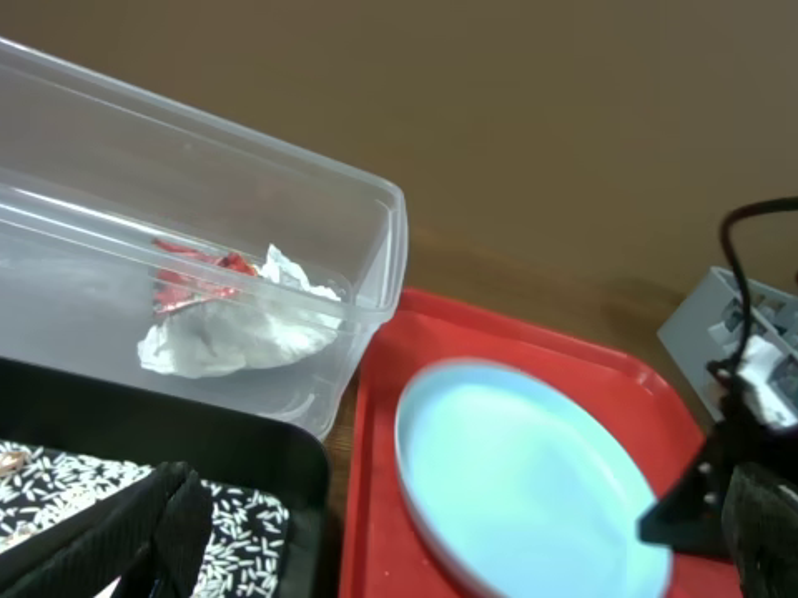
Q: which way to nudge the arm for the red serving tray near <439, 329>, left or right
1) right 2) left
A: 2
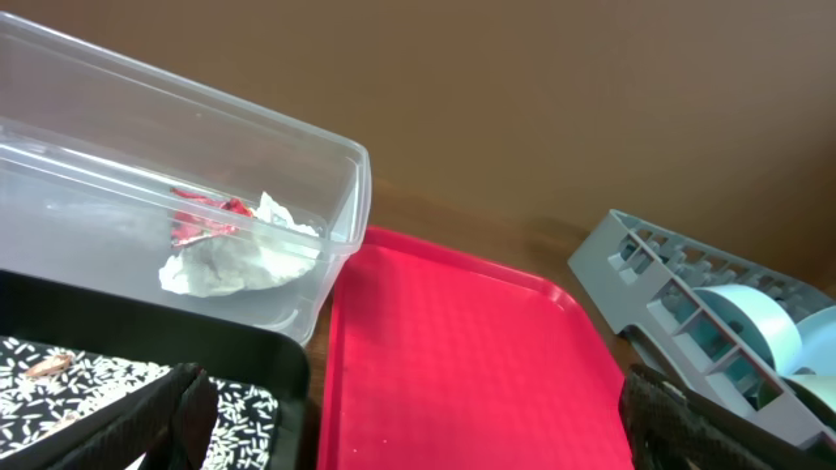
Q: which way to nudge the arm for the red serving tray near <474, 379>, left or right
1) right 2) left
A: 1
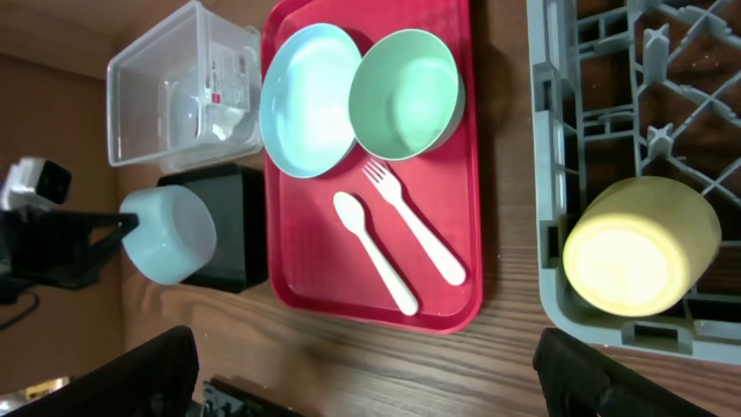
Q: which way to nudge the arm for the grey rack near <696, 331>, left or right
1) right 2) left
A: 1
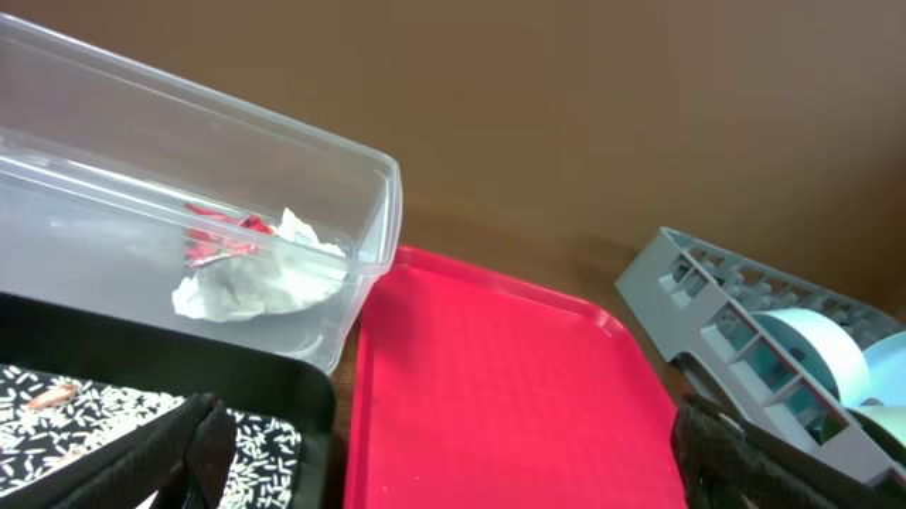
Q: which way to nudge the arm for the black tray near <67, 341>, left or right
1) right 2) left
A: 2
